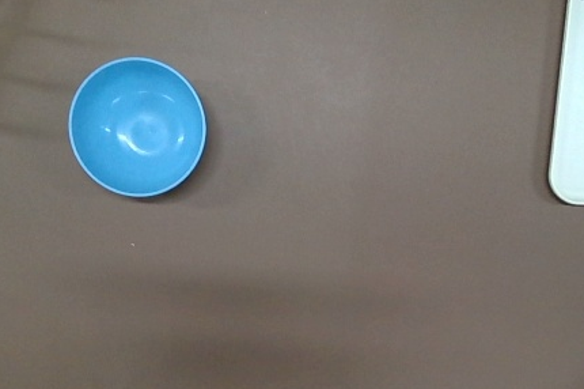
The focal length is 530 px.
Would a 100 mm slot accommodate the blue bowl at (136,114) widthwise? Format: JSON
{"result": false}
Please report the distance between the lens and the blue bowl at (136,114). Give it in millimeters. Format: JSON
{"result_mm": 548}
